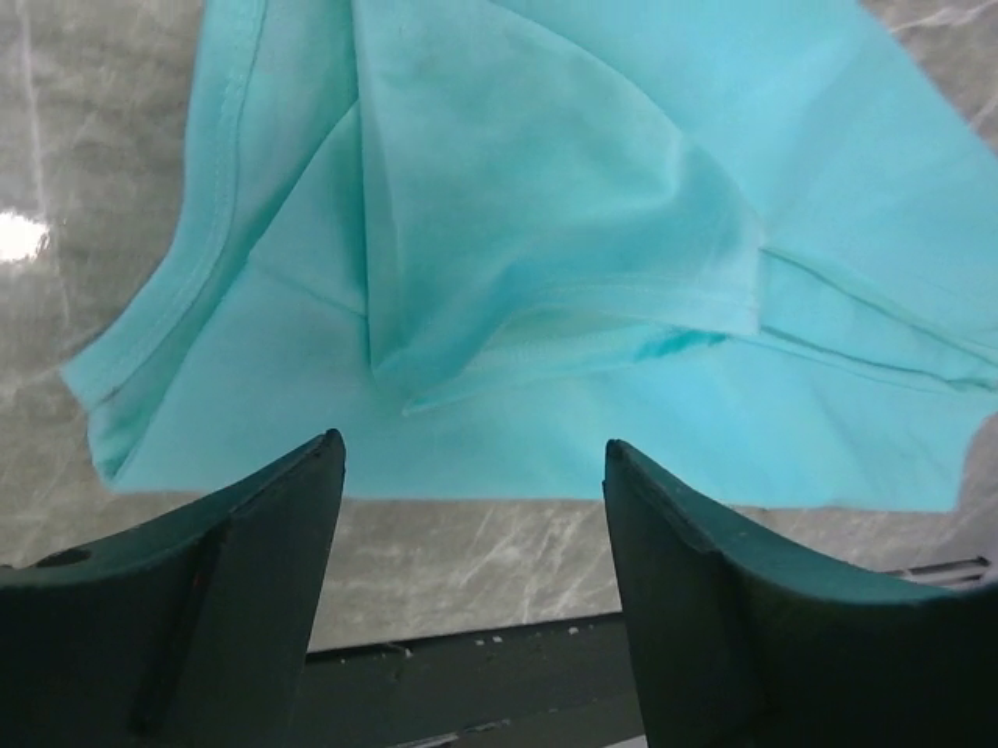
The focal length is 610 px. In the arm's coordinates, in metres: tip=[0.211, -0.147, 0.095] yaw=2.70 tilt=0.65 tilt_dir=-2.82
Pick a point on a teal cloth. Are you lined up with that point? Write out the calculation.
Teal cloth: pixel (493, 237)
Going straight down, the gripper lands at: (369, 339)
Error right in the image ≈ 0.051 m
Error up in the image ≈ 0.031 m
Image right, in the arm's axes = (cos(yaw), sin(yaw)) = (cos(2.70), sin(2.70)) = (-0.904, 0.427)
Image up, in the arm's axes = (-sin(yaw), cos(yaw)) = (-0.427, -0.904)
Move = error right · image right + error up · image up = 0.051 · (-0.904, 0.427) + 0.031 · (-0.427, -0.904) = (-0.059, -0.006) m
New position = tip + move = (0.211, -0.147) + (-0.059, -0.006) = (0.152, -0.153) m
Length of the move = √((-0.059)² + (-0.006)²) = 0.059 m
Lined up (within 0.02 m)? 0.059 ≥ 0.02, so no
